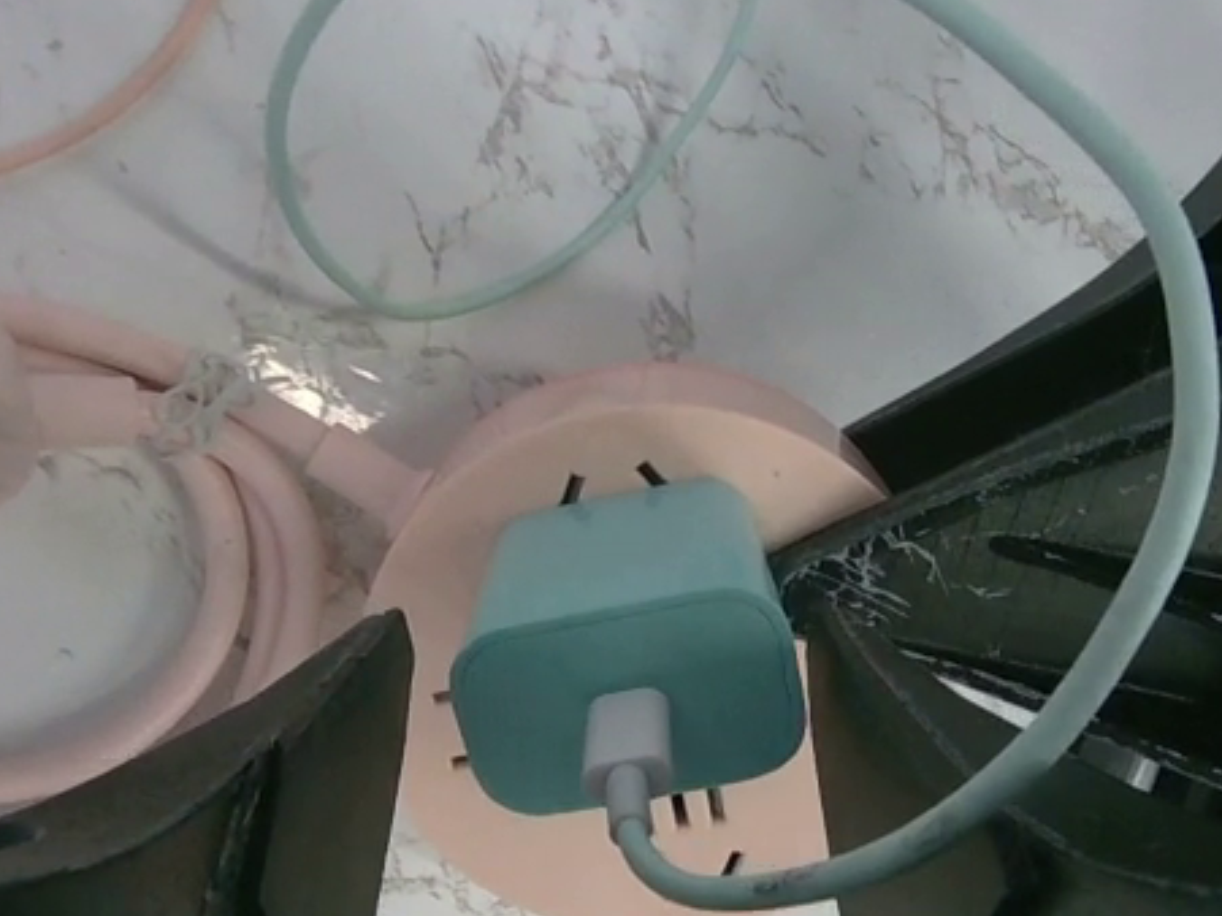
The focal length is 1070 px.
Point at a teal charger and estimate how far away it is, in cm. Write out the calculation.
Pixel: (621, 592)
Edges: (451, 678), (785, 618)
Span in pixels = √((785 − 451)² + (678 − 618)²) = 339 px
Real span ≈ 4.1 cm
Depth = focal length × real span / span in pixels = 1070 × 4.1 / 339 = 12.9 cm
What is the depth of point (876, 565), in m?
0.16
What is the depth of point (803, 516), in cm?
16.7
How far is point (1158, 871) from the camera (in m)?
0.06
